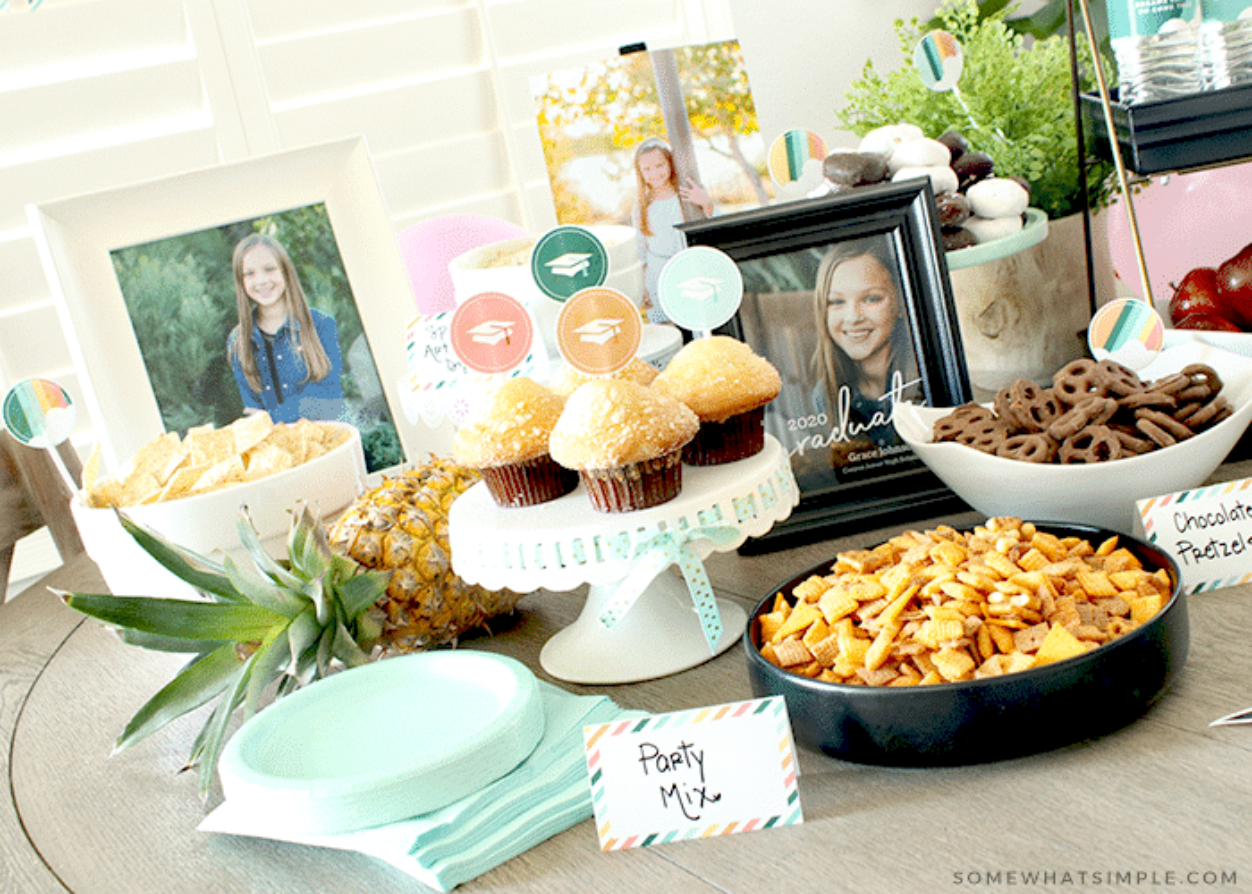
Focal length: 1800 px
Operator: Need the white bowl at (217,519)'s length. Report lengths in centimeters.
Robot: Roughly 19.3 cm at its longest.
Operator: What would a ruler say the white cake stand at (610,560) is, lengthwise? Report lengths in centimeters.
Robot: It's about 20.0 cm long.
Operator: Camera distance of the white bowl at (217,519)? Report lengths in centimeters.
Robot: Maybe 119.6 cm.
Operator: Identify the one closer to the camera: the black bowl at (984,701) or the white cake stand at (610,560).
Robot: The black bowl.
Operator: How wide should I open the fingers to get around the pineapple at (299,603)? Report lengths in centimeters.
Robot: 11.3 cm
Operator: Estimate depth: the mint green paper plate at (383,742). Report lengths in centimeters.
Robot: 100.2 cm, roughly.
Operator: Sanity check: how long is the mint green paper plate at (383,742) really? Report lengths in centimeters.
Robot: I'd put the mint green paper plate at (383,742) at 18.2 cm.
